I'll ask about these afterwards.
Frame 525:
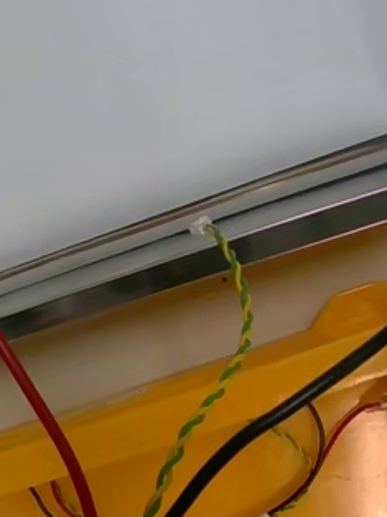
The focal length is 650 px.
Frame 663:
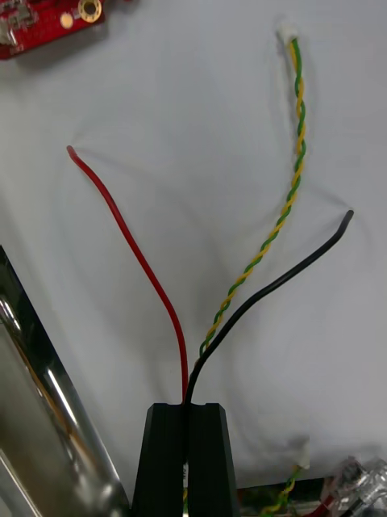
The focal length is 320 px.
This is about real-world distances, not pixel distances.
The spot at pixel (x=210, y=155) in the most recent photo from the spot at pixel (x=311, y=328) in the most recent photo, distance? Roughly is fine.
roughly 70 mm
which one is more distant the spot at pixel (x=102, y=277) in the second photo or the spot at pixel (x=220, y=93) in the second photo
The spot at pixel (x=102, y=277) in the second photo, by depth.
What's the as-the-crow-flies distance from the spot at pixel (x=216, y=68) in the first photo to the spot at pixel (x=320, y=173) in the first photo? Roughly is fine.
It comes to 54 mm.
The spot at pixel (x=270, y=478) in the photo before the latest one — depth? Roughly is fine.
The camera is 280 mm from the spot at pixel (x=270, y=478) in the photo before the latest one.
